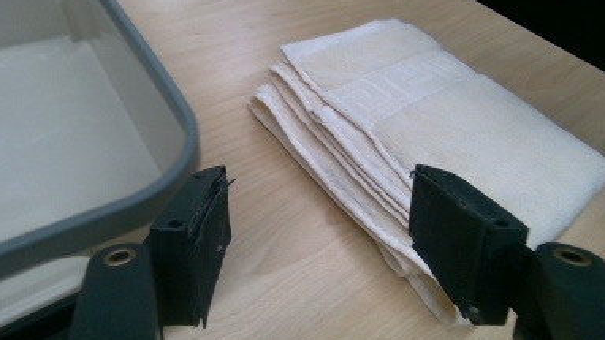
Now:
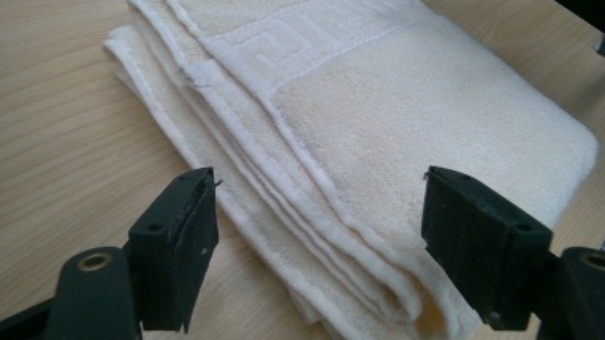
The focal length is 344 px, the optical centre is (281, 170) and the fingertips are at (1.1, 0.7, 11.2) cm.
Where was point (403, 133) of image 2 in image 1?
[460, 153]
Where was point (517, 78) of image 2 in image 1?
[543, 117]
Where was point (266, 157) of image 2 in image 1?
[370, 166]
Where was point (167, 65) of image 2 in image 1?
[297, 110]
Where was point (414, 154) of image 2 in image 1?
[468, 166]
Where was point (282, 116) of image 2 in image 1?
[380, 140]
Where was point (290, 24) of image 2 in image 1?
[376, 82]
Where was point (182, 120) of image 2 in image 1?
[309, 144]
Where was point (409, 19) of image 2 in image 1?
[458, 78]
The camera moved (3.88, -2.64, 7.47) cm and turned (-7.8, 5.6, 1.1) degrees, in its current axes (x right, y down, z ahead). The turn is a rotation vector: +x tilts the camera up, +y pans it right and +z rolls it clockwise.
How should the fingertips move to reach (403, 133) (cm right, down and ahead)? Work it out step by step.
Match in image 1: (460, 153)
Lens distortion: small
Corrected for the turn = (460, 153) rotated by (7.8, -5.6, -1.1) degrees = (421, 104)
Shift in y = 104 − 133 = -29 px
Pixels from centre = 104 − 170 = -66 px
Depth = (focal length × move down − pixels from centre × move ahead) / shift = (344 × (-2.64) − (-66) × 7.47) / (-29) = (-908.16 − (-493.02)) / (-29) = -415.14 / (-29) = 14.3 cm
Right of the camera = (x − centre x) × depth / focal length = (403 − 281) × 14.3 / 344 = 5.1 cm
Down from the camera = (y − centre y) × depth / focal length = (133 − 170) × 14.3 / 344 = -1.5 cm
Offset = (right, down, depth) − fingertips = (5.1, -1.5, 14.3) − (1.1, 0.7, 11.2) = (4.0, -2.2, 3.1) cm
Between the fingers? no
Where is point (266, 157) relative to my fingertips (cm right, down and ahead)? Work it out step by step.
Match in image 1: (370, 166)
Lens distortion: small
Corrected for the turn = (370, 166) rotated by (7.8, -5.6, -1.1) degrees = (335, 118)
Shift in x = 335 − 266 = 69 px
Pixels from centre = 335 − 281 = 54 px
Depth = (focal length × move right − pixels from centre × move ahead) / shift = (344 × 3.88 − 54 × 7.47) / 69 = (1334.72 − 403.38) / 69 = 931.34 / 69 = 13.5 cm
Right of the camera = (x − centre x) × depth / focal length = (266 − 281) × 13.5 / 344 = -0.6 cm
Down from the camera = (y − centre y) × depth / focal length = (157 − 170) × 13.5 / 344 = -0.5 cm
Offset = (right, down, depth) − fingertips = (-0.6, -0.5, 13.5) − (1.1, 0.7, 11.2) = (-1.7, -1.2, 2.3) cm
Between the fingers? no
